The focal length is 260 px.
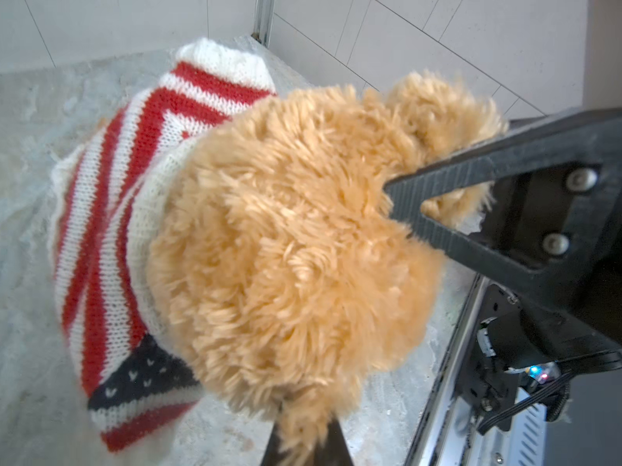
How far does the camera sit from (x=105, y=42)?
1.570 feet

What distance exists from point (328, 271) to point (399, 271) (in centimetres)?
2.9

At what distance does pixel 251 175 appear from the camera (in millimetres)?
77

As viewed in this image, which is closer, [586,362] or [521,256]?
[521,256]

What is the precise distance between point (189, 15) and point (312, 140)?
671 millimetres

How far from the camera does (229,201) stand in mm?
73

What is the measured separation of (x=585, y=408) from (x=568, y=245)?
0.455m

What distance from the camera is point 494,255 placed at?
0.101 m

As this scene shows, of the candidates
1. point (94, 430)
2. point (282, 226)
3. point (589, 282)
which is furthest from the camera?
point (94, 430)

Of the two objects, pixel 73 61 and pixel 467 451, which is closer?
pixel 467 451

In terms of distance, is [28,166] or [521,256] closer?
[521,256]

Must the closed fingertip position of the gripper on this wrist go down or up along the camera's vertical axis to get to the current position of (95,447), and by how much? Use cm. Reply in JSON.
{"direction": "down", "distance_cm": 10.8}

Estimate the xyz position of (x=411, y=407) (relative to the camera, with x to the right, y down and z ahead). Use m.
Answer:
(0.117, 0.191, 0.296)

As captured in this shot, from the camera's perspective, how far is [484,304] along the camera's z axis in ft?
1.309

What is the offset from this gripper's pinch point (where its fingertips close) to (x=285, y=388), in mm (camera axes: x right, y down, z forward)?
(-4, -15, -19)

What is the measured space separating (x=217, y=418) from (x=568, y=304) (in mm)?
268

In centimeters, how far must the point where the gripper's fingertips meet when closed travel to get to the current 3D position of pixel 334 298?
4.2

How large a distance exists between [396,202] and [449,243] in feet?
0.095

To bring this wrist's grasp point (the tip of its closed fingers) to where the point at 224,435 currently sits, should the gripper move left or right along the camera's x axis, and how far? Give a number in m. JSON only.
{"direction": "left", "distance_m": 0.077}

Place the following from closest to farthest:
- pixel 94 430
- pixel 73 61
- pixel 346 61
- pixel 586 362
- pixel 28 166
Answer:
pixel 94 430 → pixel 586 362 → pixel 28 166 → pixel 73 61 → pixel 346 61

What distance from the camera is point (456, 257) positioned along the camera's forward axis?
0.339ft

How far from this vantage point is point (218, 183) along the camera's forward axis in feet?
0.251

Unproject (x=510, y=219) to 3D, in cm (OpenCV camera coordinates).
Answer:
(8.5, -0.5, 11.3)

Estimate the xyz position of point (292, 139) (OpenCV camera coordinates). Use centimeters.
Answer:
(-0.6, -2.7, 8.2)

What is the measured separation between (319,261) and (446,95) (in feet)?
0.251

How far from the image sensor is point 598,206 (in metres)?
0.090

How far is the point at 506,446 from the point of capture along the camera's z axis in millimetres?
298
